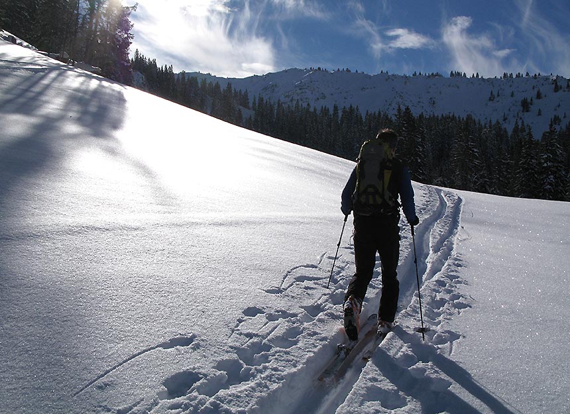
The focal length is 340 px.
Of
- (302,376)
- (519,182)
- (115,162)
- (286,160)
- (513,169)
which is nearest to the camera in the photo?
(302,376)

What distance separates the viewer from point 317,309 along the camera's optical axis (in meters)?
4.40

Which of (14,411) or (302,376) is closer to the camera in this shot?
(14,411)

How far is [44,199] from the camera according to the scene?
17.2 feet

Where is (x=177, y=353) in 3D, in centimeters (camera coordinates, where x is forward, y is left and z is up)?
(308, 96, -131)

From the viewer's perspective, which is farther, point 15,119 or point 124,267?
point 15,119

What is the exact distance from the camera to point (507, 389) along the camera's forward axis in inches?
126

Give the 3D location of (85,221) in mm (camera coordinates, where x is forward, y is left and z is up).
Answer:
(4902, 2838, -208)

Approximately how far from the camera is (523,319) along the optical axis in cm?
450

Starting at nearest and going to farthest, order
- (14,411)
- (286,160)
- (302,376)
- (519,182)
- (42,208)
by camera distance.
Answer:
(14,411)
(302,376)
(42,208)
(286,160)
(519,182)

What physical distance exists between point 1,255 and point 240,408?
299 centimetres

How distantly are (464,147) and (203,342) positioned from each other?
52.9m

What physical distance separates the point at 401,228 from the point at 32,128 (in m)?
9.73

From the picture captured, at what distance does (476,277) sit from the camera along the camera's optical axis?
5.87 m

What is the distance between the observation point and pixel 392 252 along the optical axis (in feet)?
13.3

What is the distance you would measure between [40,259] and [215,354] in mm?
2228

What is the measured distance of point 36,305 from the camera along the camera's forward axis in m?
3.09

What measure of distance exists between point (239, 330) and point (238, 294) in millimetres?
633

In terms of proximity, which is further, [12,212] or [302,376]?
[12,212]

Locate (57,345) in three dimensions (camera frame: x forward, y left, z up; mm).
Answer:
(2789, 1846, -1123)

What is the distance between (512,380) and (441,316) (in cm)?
122

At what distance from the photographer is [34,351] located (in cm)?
267

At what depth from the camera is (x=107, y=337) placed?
9.91 feet
